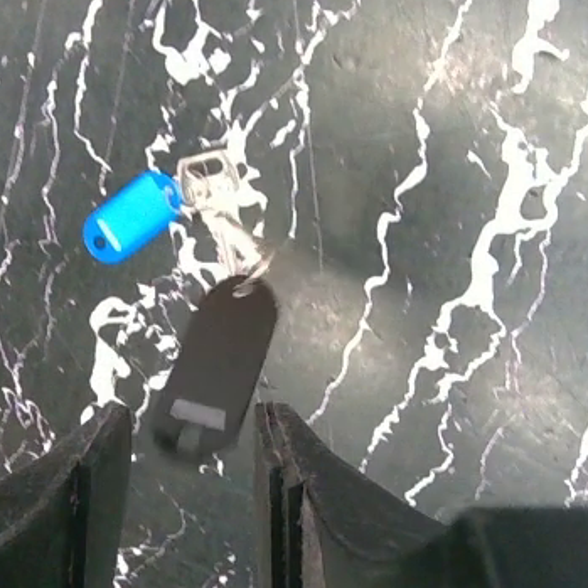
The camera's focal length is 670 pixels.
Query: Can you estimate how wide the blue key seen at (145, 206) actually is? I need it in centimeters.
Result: About 2.2 centimeters.
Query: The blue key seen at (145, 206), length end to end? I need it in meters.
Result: I'd say 0.047 meters.
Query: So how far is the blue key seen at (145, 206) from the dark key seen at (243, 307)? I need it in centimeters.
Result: approx 5.6 centimeters
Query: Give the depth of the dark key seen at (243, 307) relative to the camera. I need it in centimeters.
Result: Depth: 26.3 centimeters.
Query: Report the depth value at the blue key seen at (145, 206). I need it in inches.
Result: Roughly 10.4 inches.
